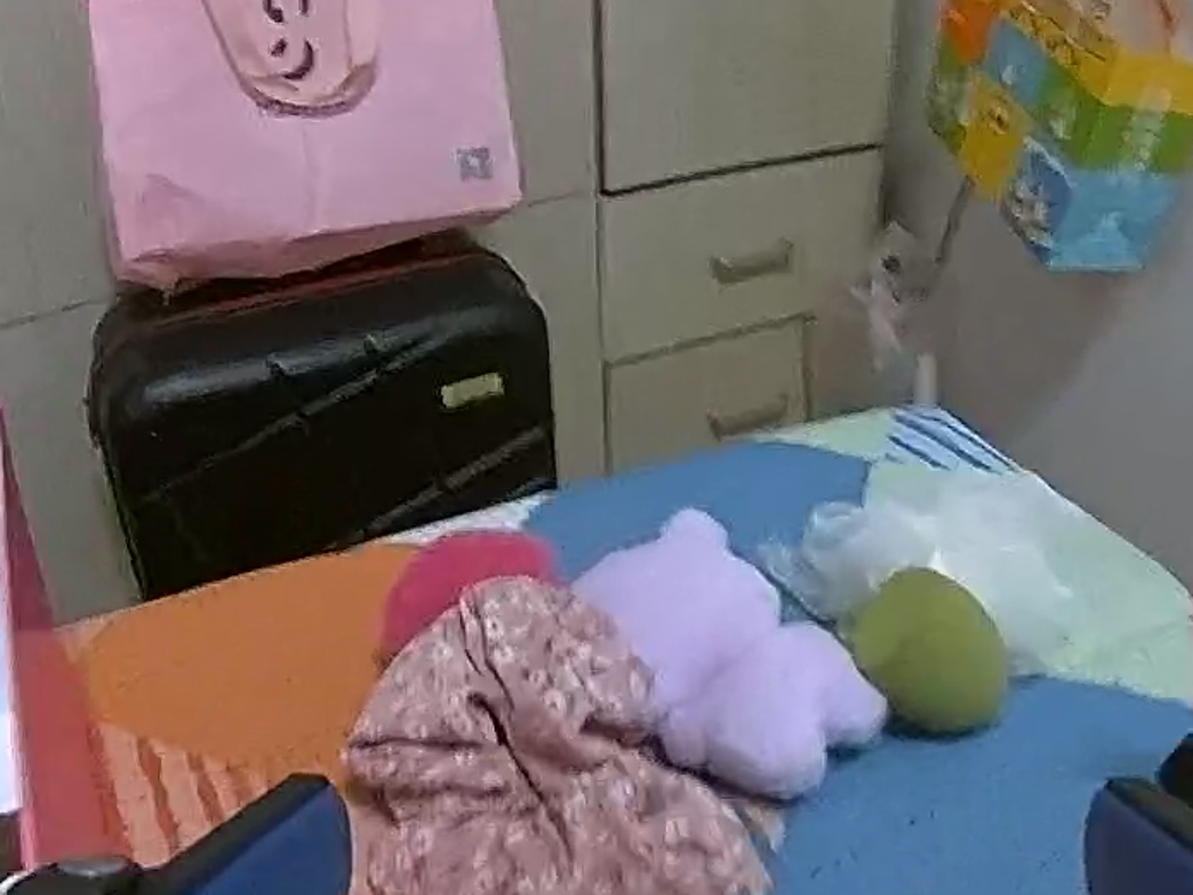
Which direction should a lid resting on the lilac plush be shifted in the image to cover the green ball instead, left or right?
right
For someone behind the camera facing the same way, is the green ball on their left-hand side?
no
